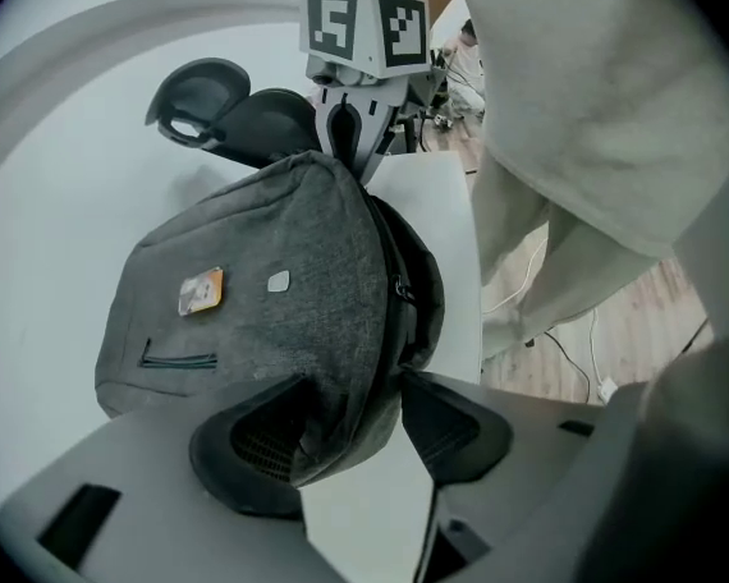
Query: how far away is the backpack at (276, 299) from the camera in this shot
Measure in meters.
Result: 0.141 m
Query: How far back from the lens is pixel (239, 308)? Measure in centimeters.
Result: 15.4 cm
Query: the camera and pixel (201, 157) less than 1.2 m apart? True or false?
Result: True
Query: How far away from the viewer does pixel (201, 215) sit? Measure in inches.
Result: 7.6 in
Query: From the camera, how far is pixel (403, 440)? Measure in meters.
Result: 0.115 m
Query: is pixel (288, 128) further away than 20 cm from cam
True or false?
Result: True
